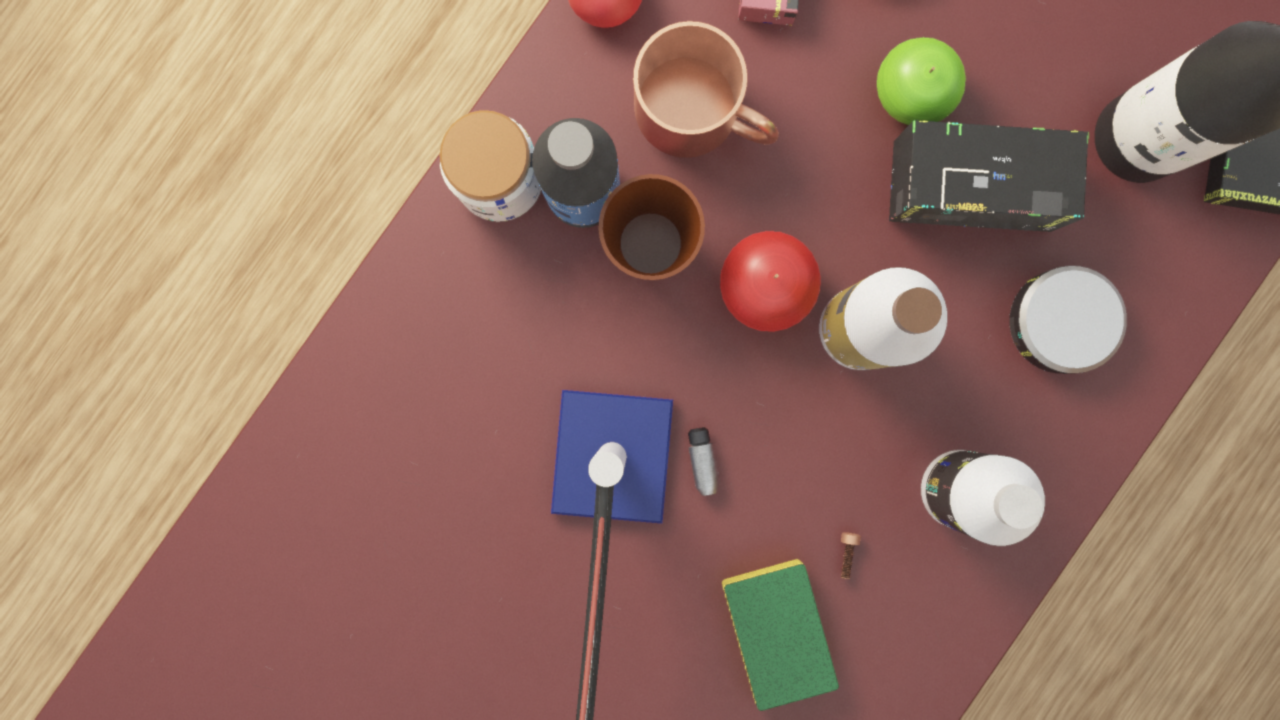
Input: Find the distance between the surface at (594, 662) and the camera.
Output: 83.3 centimeters.
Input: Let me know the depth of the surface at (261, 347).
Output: 160.9 centimeters.
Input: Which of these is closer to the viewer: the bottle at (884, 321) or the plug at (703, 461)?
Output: The bottle.
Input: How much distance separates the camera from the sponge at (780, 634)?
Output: 94.9 centimeters.
